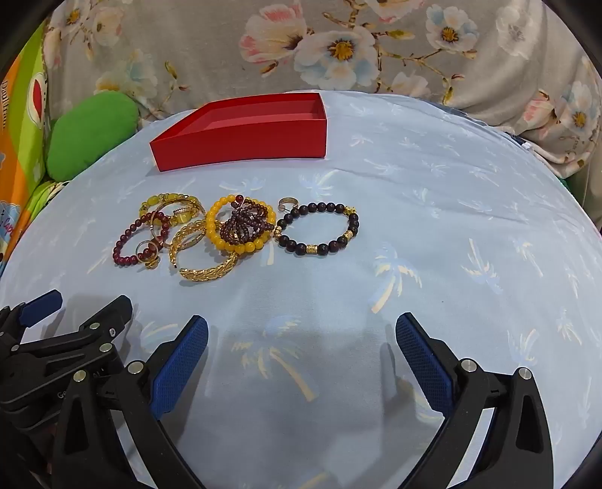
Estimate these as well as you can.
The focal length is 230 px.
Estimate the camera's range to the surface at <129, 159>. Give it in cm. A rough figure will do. Roughly 35 centimetres.
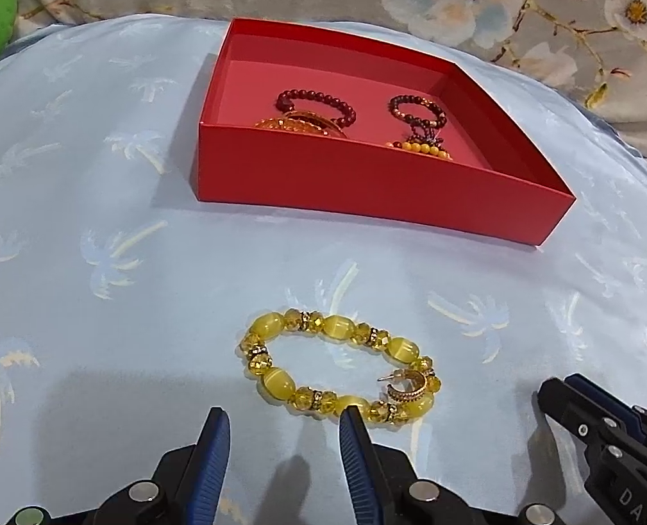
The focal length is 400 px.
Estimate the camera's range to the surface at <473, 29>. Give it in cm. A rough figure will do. Roughly 51 centimetres.
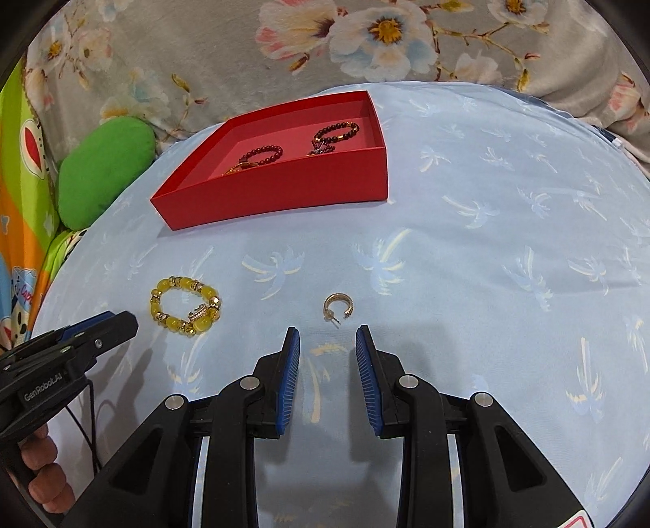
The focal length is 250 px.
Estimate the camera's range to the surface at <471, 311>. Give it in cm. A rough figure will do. Roughly 13 centimetres.
